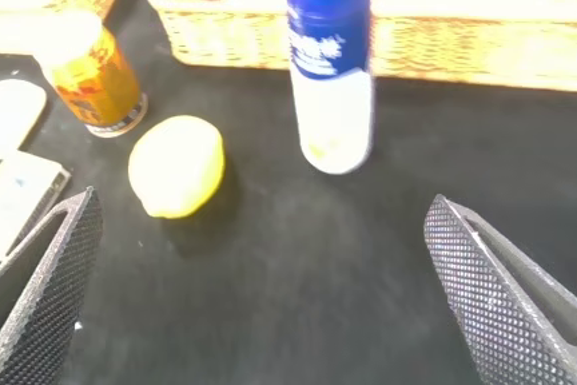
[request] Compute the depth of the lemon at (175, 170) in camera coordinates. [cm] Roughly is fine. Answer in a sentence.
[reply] The camera is separated from the lemon at (175, 170) by 32 centimetres.
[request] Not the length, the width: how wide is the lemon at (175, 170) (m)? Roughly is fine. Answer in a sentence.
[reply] Edge to edge, the lemon at (175, 170) spans 0.08 metres.
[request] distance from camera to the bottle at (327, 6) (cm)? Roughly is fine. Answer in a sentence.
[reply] The bottle at (327, 6) sits 21 centimetres from the camera.
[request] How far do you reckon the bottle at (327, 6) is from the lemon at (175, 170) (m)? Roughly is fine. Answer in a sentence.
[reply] Measured point to point, the bottle at (327, 6) and the lemon at (175, 170) are 0.15 metres apart.
